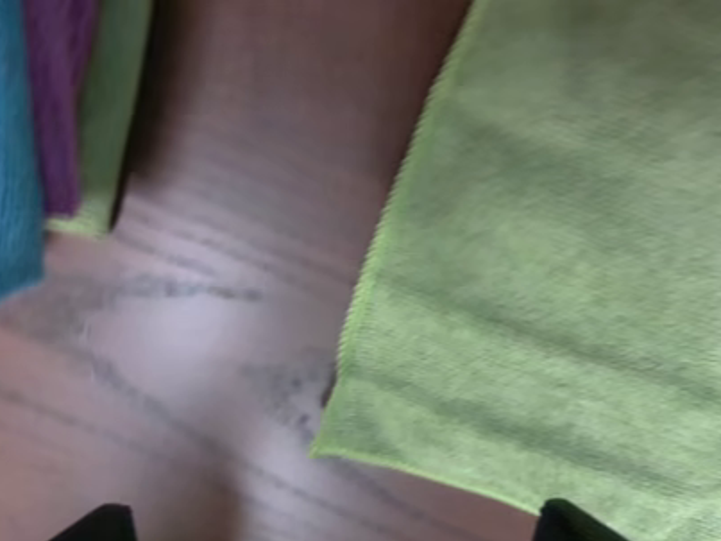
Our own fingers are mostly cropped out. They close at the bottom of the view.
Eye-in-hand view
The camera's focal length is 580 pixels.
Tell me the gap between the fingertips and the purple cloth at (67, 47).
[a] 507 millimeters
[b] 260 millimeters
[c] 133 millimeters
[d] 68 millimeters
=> [c] 133 millimeters
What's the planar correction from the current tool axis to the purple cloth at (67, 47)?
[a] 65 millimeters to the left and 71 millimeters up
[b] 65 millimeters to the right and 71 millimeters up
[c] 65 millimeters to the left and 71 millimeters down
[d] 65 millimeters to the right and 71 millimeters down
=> [a] 65 millimeters to the left and 71 millimeters up
